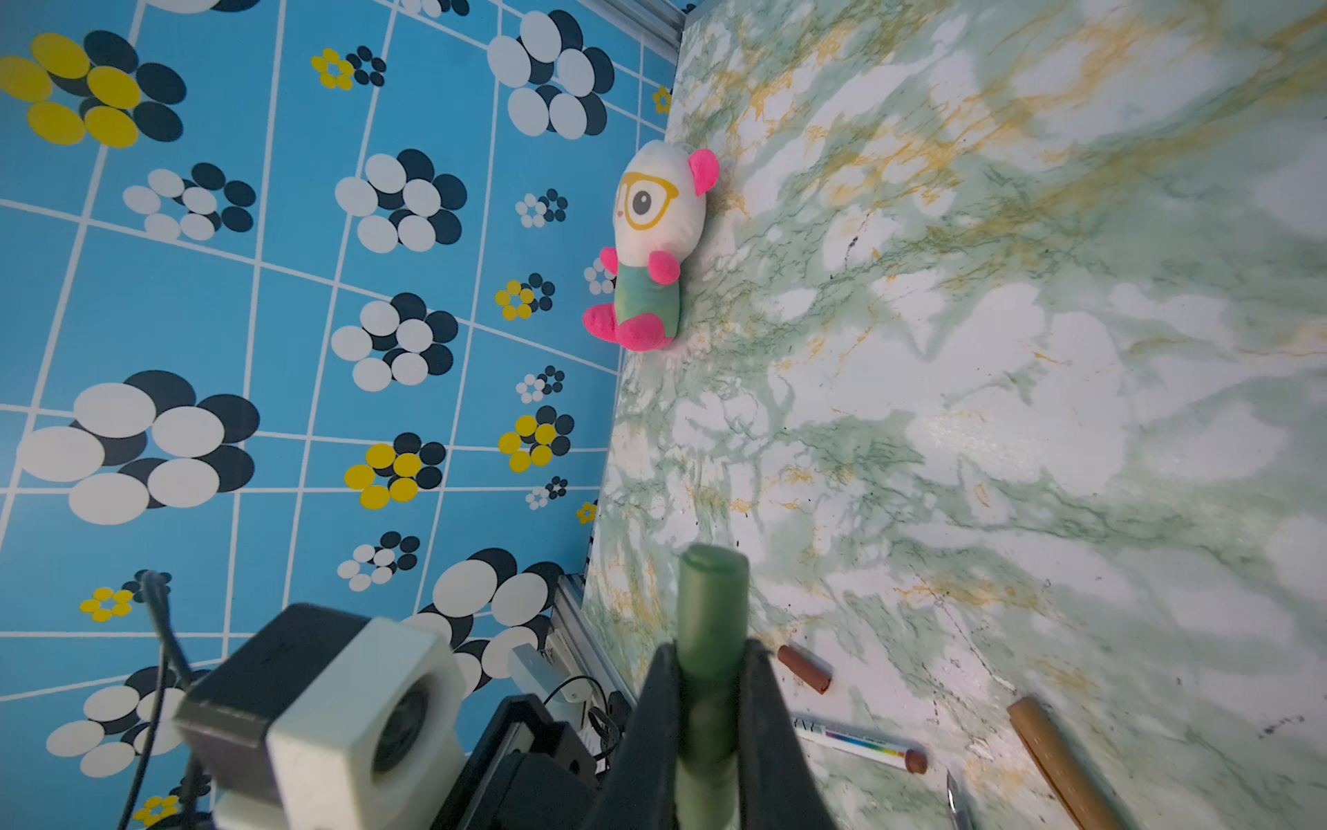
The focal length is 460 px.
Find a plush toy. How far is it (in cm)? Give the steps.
Position in the image: (665, 185)
Edges: (614, 235), (688, 255)
Apparent size = √((688 - 614)² + (255 - 235)²) = 77 px
Physical size ≈ 7.5 cm
Depth = focal length × physical size / apparent size = 460 × 7.5 / 77 = 44.8 cm
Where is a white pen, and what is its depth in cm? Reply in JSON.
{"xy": [817, 733], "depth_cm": 30.3}
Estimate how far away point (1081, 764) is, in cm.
19.9
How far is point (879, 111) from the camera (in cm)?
32.0
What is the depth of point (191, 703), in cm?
9.9
